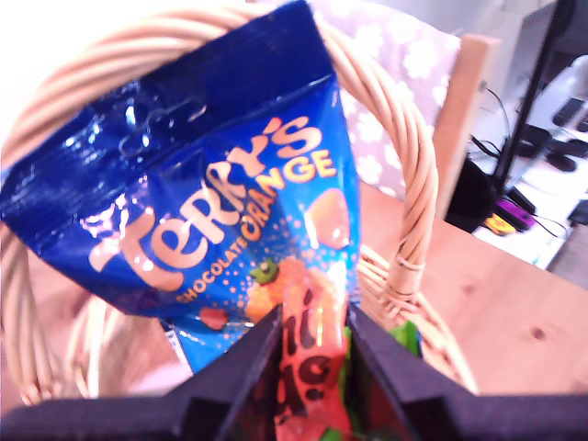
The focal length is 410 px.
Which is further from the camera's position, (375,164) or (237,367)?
(375,164)

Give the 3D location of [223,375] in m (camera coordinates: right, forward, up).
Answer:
(-0.016, 0.085, -0.031)

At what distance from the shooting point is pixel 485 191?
1.790ft

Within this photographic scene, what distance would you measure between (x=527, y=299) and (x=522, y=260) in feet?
0.160

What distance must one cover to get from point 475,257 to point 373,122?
178 millimetres

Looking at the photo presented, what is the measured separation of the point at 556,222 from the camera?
3.026 feet

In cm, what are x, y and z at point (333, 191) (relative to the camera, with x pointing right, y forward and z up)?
(1.0, 12.3, 1.0)

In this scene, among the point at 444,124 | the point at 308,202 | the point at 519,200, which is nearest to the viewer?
the point at 308,202

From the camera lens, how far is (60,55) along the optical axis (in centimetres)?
46.1

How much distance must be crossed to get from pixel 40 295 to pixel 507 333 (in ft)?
1.320

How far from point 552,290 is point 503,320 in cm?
6.2

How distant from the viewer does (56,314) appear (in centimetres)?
36.2

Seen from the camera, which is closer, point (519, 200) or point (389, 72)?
point (389, 72)

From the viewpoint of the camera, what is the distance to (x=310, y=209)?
12.3 centimetres

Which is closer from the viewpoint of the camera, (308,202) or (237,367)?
(237,367)

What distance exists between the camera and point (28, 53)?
1.442 ft

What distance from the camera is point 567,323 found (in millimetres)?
336

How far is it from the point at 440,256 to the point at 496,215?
620mm

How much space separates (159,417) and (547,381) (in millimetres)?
325

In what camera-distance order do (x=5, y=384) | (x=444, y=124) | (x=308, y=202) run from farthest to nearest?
(x=444, y=124)
(x=5, y=384)
(x=308, y=202)

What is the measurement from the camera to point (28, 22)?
427 millimetres

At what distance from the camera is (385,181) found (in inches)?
18.57

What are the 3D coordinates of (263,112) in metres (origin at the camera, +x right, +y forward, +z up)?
(-0.012, 0.133, 0.036)
